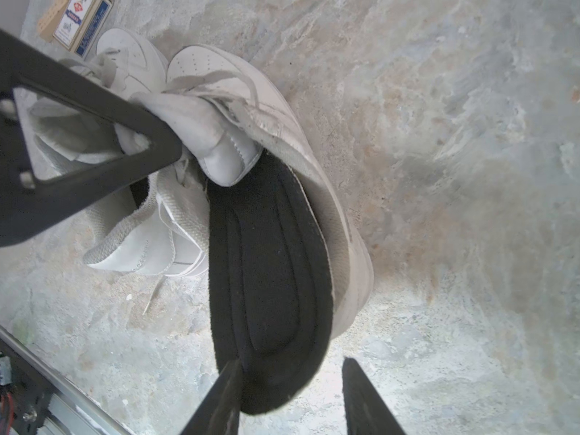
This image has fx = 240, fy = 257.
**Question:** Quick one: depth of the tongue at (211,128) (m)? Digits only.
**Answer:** 0.136

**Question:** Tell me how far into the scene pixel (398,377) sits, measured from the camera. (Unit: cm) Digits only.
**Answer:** 18.8

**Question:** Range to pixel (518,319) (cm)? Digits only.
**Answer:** 17.0

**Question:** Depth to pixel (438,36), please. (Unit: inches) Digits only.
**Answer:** 8.6

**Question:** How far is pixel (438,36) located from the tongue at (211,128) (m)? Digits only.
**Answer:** 0.215

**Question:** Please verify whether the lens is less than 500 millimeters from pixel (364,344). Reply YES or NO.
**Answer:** YES

